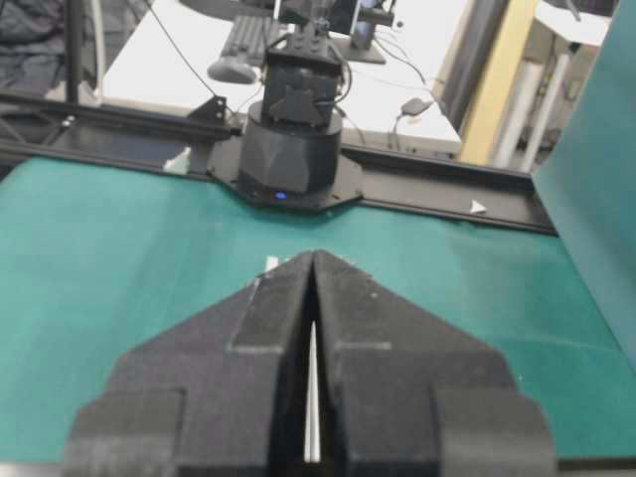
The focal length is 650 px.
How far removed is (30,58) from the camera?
168.9cm

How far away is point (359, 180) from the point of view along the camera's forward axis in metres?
0.732

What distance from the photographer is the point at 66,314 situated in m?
0.491

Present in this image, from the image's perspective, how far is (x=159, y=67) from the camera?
111.2cm

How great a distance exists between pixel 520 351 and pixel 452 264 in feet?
0.429

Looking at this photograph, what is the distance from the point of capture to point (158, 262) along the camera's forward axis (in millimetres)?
567

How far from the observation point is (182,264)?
572 millimetres

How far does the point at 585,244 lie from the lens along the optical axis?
0.660m

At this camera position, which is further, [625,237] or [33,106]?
[33,106]

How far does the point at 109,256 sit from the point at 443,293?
1.009 feet

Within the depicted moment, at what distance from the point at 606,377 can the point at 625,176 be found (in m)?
0.179

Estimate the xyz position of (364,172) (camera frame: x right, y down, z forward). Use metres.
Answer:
(0.063, -0.094, 0.804)

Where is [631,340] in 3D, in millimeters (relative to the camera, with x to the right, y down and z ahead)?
(282, 82, 571)

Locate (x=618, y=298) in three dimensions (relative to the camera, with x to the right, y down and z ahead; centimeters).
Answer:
(28.1, 4.7, 59.4)

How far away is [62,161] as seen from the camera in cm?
68.8

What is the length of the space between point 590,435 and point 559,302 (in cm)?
17.8

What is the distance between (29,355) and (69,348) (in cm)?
2.6

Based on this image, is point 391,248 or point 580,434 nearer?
point 580,434

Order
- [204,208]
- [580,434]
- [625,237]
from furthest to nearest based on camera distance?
1. [204,208]
2. [625,237]
3. [580,434]

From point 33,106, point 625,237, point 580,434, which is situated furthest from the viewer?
point 33,106

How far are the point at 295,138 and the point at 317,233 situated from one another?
0.337ft

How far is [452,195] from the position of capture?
794 millimetres

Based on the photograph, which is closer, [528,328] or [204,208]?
[528,328]
